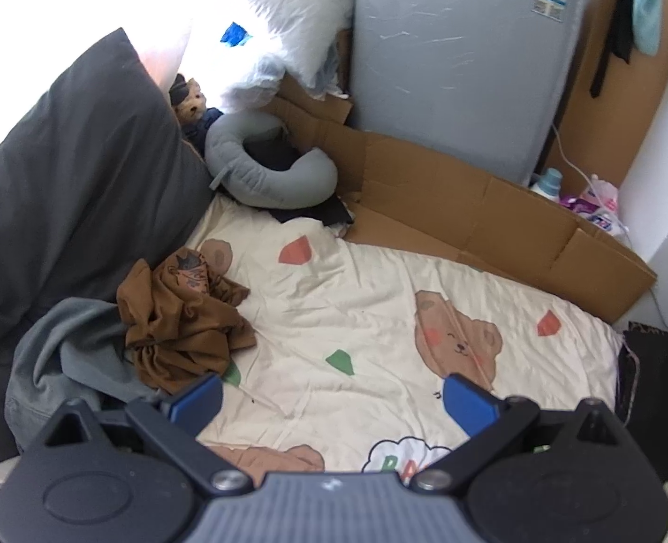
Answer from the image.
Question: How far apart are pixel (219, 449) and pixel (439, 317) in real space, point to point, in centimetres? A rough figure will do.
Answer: That's roughly 46 centimetres.

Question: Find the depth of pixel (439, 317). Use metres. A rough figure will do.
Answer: I'd estimate 0.64 metres.

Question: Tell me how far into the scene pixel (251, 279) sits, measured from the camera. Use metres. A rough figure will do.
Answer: 0.64 metres, roughly.

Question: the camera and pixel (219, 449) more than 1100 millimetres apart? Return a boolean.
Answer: False

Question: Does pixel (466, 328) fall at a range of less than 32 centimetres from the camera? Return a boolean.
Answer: False

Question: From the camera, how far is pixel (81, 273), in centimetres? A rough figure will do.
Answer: The depth is 47 centimetres.

